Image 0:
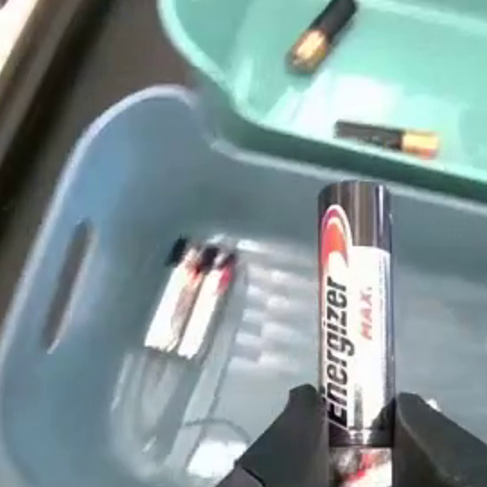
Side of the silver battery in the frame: right.
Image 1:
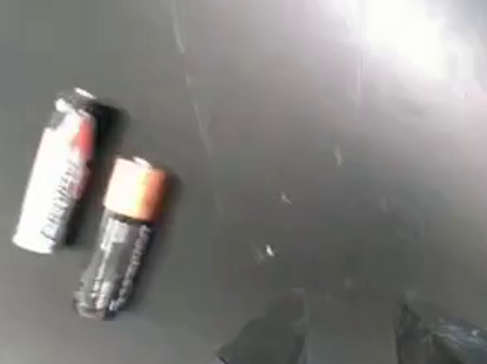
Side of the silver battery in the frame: left.
